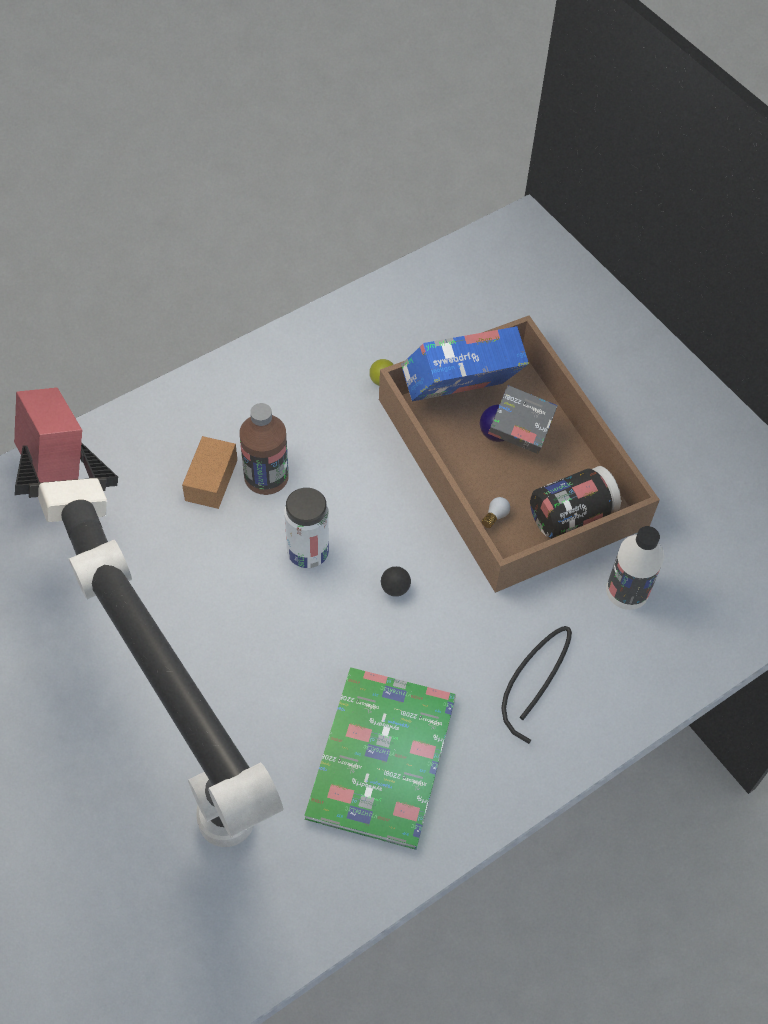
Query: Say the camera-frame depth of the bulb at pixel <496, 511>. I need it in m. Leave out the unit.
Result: 1.90
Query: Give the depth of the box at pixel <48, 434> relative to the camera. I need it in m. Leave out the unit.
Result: 1.75
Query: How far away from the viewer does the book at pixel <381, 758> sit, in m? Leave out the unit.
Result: 1.70
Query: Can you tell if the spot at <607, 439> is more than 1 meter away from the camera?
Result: Yes.
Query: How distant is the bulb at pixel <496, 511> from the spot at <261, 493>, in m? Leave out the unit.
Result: 0.35
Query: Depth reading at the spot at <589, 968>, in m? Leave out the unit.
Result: 2.48
